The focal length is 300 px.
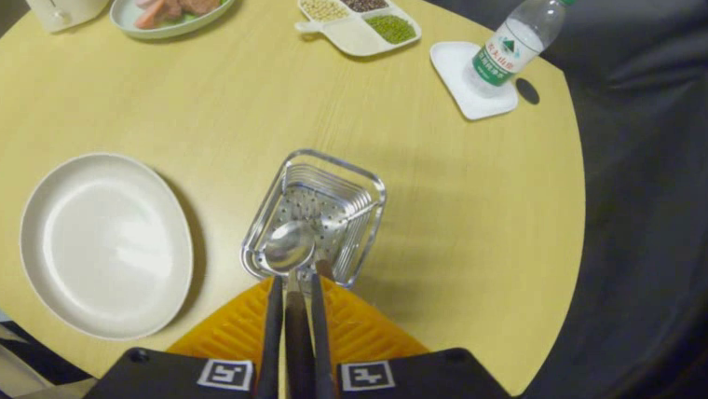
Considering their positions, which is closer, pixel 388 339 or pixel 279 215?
pixel 388 339

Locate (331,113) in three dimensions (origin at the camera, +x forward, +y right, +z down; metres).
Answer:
(0.324, -0.024, -0.109)

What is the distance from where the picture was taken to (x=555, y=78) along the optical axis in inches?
17.43

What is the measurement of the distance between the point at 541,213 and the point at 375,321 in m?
0.354

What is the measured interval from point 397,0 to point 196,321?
59.4 cm

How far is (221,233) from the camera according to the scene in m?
0.269

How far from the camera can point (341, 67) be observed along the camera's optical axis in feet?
1.126

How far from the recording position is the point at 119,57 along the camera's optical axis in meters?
0.274

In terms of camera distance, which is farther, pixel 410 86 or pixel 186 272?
pixel 410 86

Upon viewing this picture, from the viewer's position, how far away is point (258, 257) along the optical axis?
0.813 feet

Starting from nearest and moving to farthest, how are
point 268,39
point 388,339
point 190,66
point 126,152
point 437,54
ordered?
point 388,339 < point 126,152 < point 190,66 < point 268,39 < point 437,54

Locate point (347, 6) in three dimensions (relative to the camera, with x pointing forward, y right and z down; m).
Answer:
(0.360, 0.002, -0.316)

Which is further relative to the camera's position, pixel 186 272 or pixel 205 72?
pixel 205 72

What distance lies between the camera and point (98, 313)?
0.664 ft

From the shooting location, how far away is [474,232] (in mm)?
330

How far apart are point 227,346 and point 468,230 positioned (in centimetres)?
29.7

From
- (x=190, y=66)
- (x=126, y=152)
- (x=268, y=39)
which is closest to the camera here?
(x=126, y=152)

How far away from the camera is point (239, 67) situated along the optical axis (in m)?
0.312

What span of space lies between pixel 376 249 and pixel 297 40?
1.012 feet

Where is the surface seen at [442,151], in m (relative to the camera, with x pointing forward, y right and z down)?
(0.344, 0.104, -0.061)

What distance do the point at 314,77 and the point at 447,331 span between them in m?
0.367

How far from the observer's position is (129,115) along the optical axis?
10.48 inches

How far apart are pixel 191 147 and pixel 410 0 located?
0.457 metres
